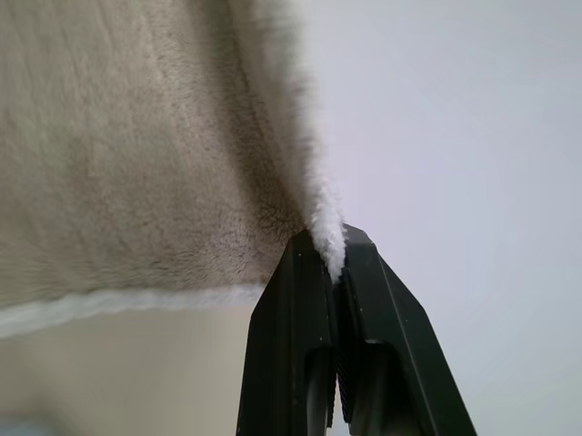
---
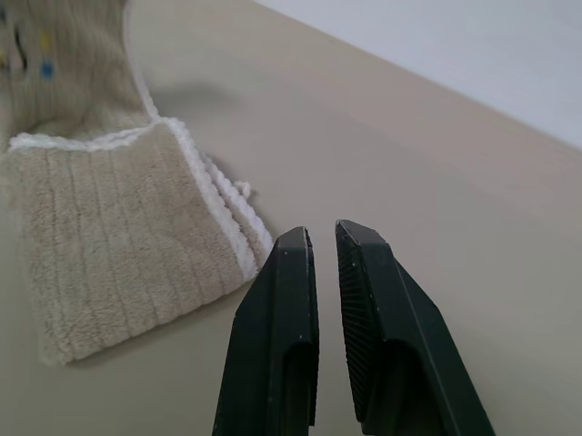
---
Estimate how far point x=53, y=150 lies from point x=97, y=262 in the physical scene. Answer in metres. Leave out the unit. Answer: 0.07
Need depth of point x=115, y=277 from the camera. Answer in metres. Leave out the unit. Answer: 0.16
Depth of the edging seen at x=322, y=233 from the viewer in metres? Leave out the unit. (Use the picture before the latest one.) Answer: 0.08
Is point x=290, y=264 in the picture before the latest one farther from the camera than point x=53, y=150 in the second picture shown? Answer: No.
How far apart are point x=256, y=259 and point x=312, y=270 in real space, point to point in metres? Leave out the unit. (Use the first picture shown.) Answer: 0.03
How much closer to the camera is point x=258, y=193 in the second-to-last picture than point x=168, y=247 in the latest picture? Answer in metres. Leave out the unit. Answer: 0.07
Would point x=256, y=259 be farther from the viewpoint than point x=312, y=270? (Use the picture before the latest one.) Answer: Yes.
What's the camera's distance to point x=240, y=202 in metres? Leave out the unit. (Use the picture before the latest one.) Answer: 0.09
